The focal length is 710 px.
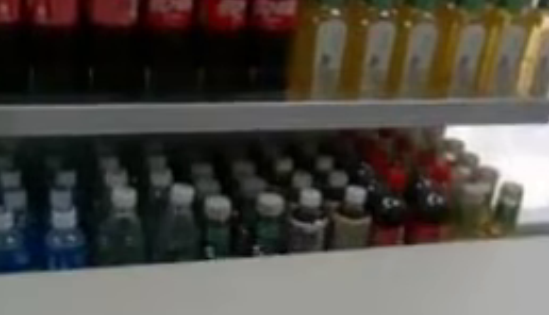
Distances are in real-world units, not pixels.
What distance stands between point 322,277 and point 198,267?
75 millimetres

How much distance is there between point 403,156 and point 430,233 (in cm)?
13.8

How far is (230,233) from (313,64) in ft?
0.896

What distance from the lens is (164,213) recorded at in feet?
3.266

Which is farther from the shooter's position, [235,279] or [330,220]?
[330,220]

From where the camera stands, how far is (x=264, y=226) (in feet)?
3.385

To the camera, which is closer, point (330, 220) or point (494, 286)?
point (494, 286)

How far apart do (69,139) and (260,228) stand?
354 millimetres

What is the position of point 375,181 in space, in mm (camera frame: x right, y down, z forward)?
(155, 40, 1105)

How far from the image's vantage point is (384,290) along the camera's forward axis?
42.1 cm

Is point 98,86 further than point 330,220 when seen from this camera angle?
No

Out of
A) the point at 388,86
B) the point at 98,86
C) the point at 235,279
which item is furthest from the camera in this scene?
the point at 388,86

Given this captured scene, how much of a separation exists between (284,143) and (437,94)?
11.62 inches

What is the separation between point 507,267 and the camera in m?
0.466

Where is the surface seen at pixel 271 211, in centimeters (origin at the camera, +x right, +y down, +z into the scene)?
(-0.5, 8.1, 102.8)

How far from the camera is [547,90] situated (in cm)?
114.6

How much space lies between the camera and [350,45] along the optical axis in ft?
3.317

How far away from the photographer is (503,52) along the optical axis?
1.090m

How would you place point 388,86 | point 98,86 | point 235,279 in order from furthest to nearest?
1. point 388,86
2. point 98,86
3. point 235,279

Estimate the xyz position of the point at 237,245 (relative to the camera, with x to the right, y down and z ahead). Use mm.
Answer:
(-56, 133, 1047)

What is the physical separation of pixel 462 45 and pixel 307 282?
726 millimetres

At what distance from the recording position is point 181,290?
395 mm

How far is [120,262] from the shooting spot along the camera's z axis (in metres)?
0.976
